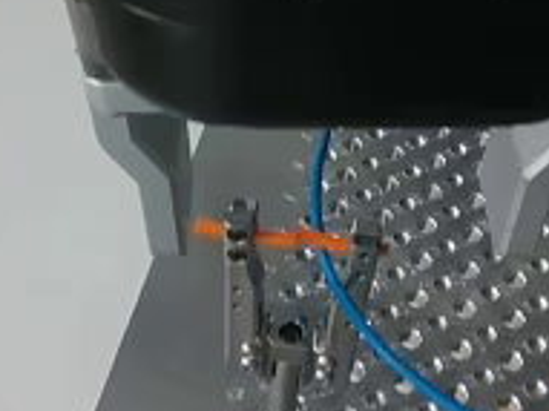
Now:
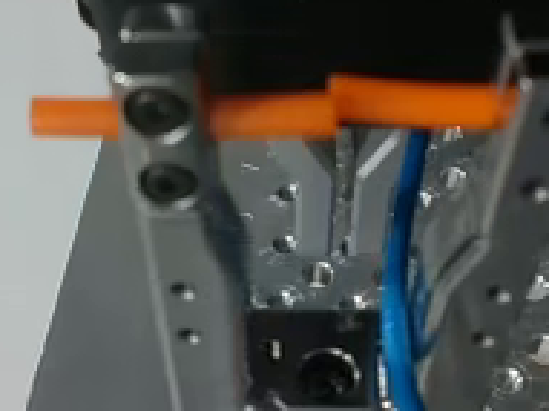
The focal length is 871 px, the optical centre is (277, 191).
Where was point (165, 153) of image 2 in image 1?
[238, 245]
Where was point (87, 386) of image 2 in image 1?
[163, 328]
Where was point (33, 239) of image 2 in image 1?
[135, 225]
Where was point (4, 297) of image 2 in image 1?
[112, 261]
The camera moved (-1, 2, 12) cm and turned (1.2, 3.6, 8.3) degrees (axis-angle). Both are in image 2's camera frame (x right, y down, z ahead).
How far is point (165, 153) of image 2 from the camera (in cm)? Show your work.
Match in image 1: (238, 245)
Lens distortion: small
With the camera's turn undone = (238, 245) rotated by (-1.2, -3.6, -8.3) degrees = (193, 273)
Shift in y = 273 - 153 = 120 px
Pixels from centre = 273 - 191 = 82 px
Depth = (focal length × move down - pixels from centre × move ahead) / shift = (871 × 2 - 82 × 12) / 120 = (1742 - 984) / 120 = 758 / 120 = 6.3 cm
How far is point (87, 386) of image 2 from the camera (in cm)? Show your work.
Match in image 1: (163, 328)
Lens distortion: small
With the camera's turn undone = (163, 328) rotated by (-1.2, -3.6, -8.3) degrees = (129, 367)
Shift in x = 129 - 87 = 42 px
Pixels from centre = 129 - 277 = -148 px
Depth = (focal length × move right - pixels from centre × move ahead) / shift = (871 × (-1) - (-148) × 12) / 42 = (-871 - (-1776)) / 42 = 905 / 42 = 21.5 cm
